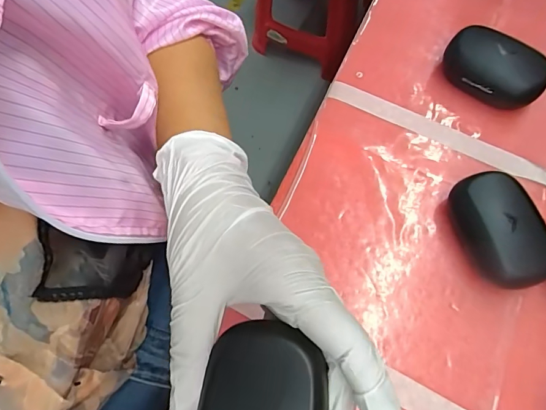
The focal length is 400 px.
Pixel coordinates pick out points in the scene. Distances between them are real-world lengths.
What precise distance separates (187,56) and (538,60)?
0.29 m

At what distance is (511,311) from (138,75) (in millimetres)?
300

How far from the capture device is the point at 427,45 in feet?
1.26

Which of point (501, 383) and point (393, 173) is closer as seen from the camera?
point (501, 383)

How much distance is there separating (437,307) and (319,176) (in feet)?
0.45

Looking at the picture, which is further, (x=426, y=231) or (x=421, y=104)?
(x=421, y=104)

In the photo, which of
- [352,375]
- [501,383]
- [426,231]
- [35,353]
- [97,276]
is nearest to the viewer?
[352,375]

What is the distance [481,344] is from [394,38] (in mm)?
285

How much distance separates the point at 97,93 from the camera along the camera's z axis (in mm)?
226

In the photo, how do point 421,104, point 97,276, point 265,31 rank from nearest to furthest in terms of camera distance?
1. point 97,276
2. point 421,104
3. point 265,31

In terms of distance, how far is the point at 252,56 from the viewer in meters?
1.35

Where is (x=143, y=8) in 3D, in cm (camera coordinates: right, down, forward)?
(-8.5, -13.0, 25.9)

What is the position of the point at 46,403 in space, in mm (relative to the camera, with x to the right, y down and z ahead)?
(-105, 92, 185)

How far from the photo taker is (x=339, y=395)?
0.587ft

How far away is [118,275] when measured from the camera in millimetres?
222

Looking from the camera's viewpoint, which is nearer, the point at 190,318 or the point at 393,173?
the point at 190,318

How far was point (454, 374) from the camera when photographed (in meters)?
0.28

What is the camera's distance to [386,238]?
1.022 ft

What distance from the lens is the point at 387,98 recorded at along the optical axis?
361mm

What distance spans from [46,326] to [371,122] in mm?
287

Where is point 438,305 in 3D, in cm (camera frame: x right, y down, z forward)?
(12.2, 7.4, 29.2)

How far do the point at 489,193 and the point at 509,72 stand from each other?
11.6 cm

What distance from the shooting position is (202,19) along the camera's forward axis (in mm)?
279
